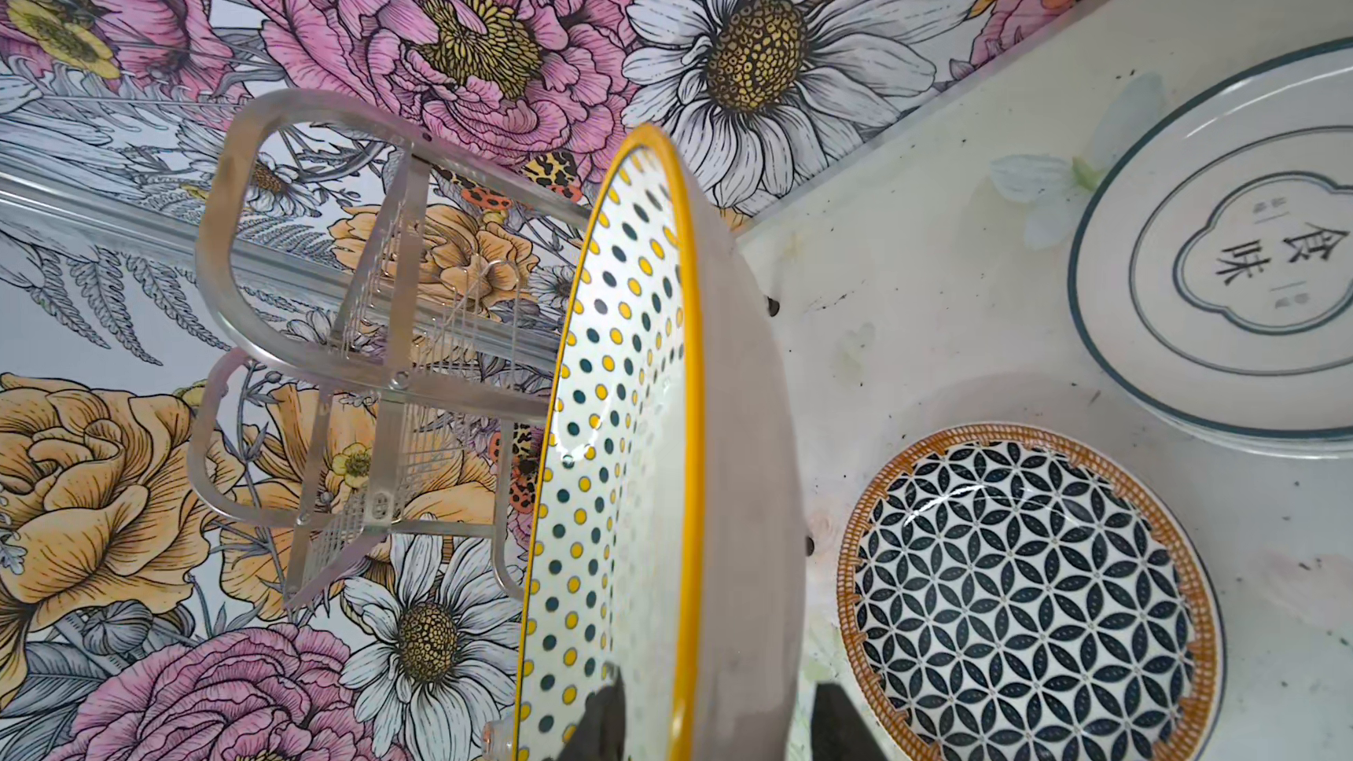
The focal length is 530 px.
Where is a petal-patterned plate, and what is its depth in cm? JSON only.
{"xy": [1029, 617], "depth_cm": 31.9}
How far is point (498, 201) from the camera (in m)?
0.61
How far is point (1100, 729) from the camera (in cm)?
28.1
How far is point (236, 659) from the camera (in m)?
0.62
